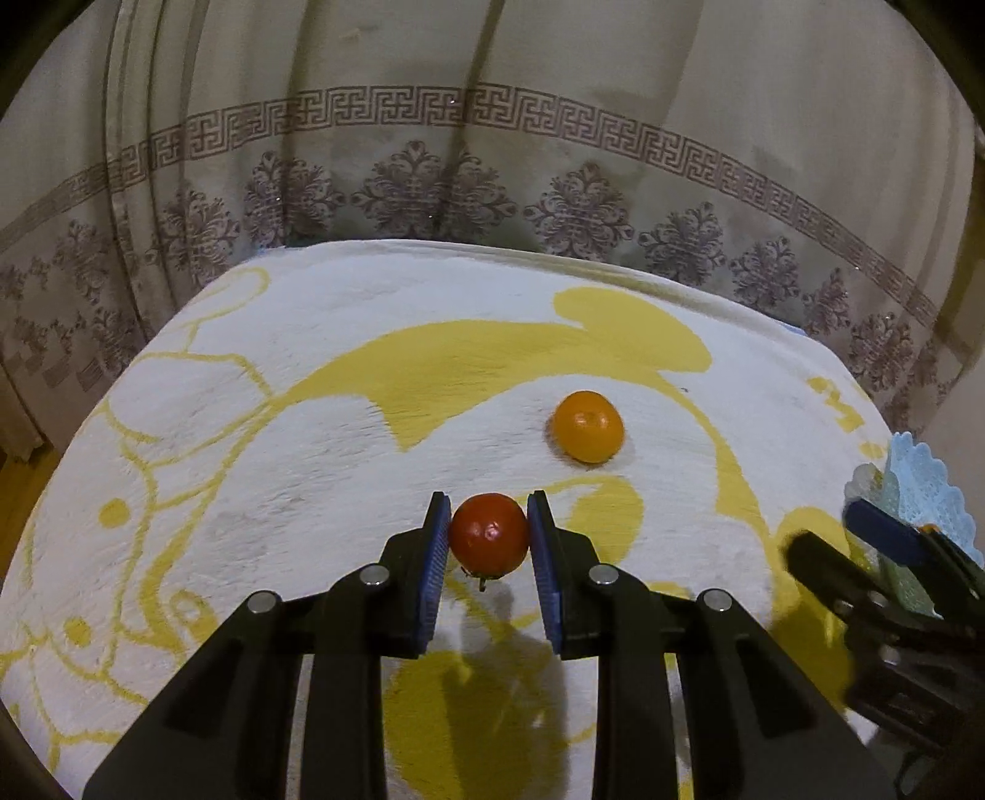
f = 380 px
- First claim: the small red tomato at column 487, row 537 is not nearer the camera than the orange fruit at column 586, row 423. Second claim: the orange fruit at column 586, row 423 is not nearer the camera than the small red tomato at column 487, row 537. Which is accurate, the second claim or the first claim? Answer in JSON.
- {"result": "the second claim"}
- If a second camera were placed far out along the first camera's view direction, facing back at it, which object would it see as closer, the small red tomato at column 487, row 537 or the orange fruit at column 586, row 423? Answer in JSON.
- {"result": "the orange fruit"}
